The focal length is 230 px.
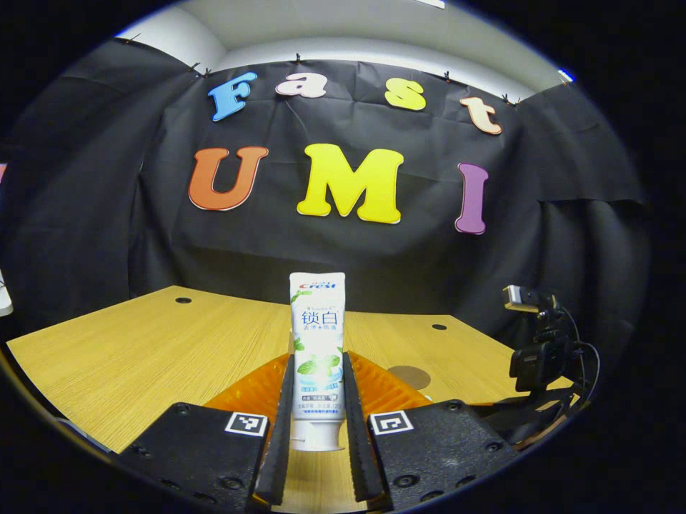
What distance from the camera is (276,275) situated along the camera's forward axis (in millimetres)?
669

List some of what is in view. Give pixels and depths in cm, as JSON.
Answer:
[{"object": "round brown coaster", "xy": [409, 377], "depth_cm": 34.2}, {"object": "white toothpaste tube", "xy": [316, 335], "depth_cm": 11.9}, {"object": "wooden desktop", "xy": [151, 350], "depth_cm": 25.8}]

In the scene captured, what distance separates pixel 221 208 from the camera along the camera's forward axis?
64.3cm

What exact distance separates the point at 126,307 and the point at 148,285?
0.291m

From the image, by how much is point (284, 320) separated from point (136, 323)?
375 mm

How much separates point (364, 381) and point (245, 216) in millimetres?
666

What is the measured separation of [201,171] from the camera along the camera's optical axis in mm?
629

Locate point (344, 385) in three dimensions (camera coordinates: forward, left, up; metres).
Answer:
(0.100, -0.003, -0.074)

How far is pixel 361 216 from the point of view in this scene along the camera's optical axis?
2.227ft

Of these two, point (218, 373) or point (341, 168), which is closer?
point (218, 373)

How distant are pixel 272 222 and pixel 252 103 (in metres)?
0.576

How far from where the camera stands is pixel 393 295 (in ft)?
2.369

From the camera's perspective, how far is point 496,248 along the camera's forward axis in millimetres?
713

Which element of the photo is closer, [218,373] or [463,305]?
[218,373]

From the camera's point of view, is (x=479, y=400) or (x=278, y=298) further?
(x=278, y=298)

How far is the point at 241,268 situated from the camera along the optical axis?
65.6cm

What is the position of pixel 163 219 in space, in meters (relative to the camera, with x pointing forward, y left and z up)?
(0.601, 0.610, 0.155)

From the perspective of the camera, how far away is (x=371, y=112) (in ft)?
2.236
